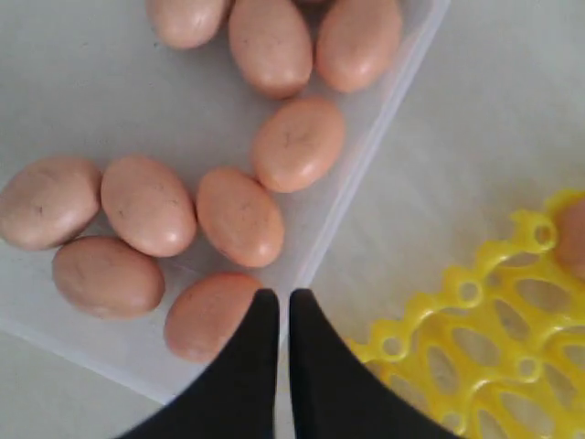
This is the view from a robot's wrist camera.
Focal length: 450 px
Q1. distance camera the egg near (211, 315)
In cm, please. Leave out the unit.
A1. 23

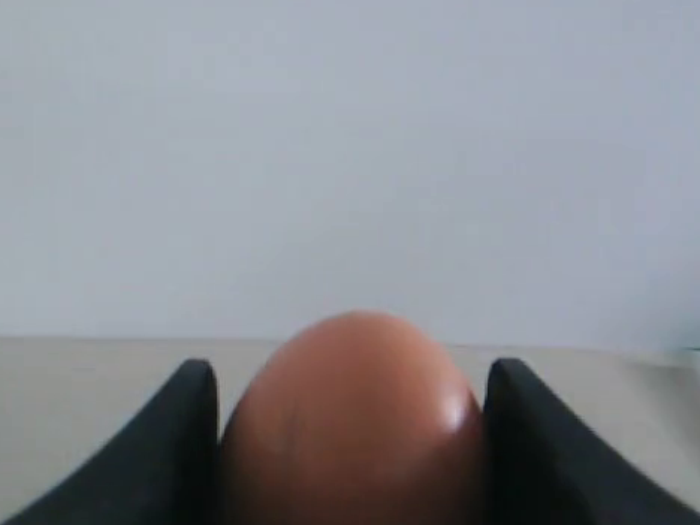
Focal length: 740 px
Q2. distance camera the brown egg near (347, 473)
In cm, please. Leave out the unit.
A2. 10

